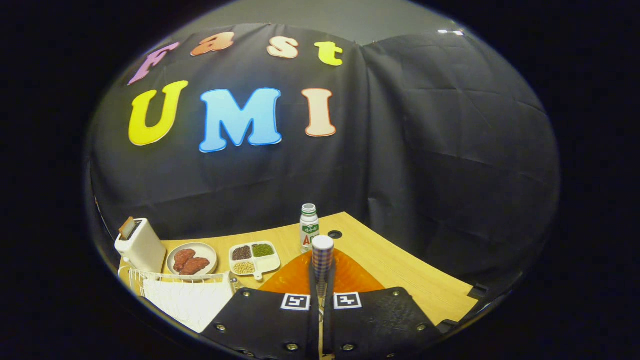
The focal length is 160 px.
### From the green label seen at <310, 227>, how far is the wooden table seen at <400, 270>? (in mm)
About 305 millimeters.

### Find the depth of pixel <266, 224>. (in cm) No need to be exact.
Close to 73 centimeters.

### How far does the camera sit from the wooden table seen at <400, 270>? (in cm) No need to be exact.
I'd say 38 centimeters.

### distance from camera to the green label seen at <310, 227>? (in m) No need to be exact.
It's 0.41 meters away.

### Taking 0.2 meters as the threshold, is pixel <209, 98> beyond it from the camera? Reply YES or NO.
YES

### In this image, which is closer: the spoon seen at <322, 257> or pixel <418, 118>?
The spoon seen at <322, 257> is nearer.

